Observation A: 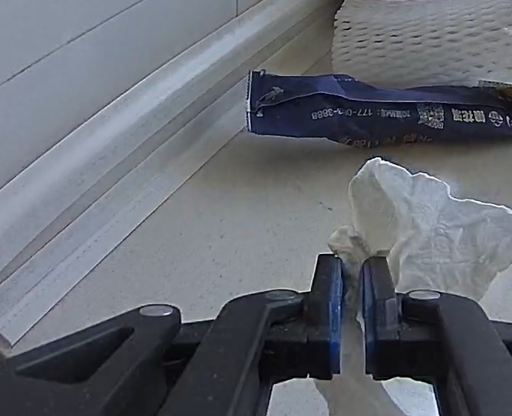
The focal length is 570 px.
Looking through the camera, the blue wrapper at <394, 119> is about 32.1 cm away.
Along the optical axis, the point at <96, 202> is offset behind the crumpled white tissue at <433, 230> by 16.2 cm.
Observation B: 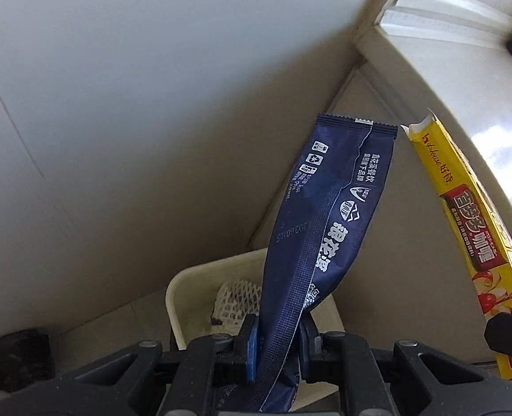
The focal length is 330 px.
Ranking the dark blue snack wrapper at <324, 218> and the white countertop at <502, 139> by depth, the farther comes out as the white countertop.
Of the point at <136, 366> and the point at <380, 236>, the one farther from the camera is the point at <380, 236>.
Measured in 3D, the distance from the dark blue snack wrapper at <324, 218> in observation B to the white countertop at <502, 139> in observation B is 30.3 cm.
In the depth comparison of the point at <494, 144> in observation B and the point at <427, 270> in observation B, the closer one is the point at <494, 144> in observation B.
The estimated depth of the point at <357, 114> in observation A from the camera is 31.8 cm.
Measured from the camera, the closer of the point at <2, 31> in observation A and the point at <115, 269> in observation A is the point at <2, 31> in observation A.
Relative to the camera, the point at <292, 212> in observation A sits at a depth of 31.3 cm.
